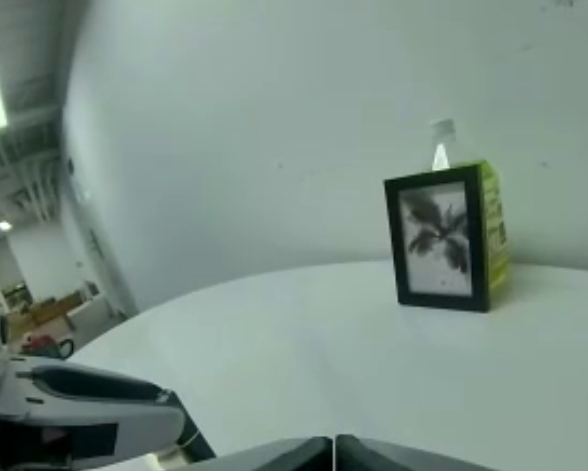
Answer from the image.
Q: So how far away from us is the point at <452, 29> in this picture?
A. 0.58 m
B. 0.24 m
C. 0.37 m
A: C. 0.37 m
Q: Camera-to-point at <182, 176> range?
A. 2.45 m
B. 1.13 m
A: B. 1.13 m
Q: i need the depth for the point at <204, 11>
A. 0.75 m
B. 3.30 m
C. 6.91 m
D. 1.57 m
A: A. 0.75 m
